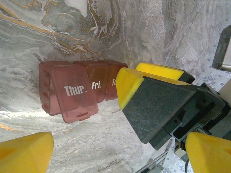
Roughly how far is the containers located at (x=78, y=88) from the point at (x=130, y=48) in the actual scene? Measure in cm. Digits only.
10.6

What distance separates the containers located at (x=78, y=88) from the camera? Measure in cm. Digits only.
10.1

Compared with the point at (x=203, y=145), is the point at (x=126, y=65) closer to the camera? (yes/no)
no

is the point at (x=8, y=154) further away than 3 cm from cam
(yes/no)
yes

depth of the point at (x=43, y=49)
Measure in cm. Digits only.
10.7

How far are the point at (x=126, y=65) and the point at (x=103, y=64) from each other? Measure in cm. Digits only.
3.3

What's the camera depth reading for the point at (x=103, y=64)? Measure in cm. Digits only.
12.9

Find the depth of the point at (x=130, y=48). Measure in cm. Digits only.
18.2

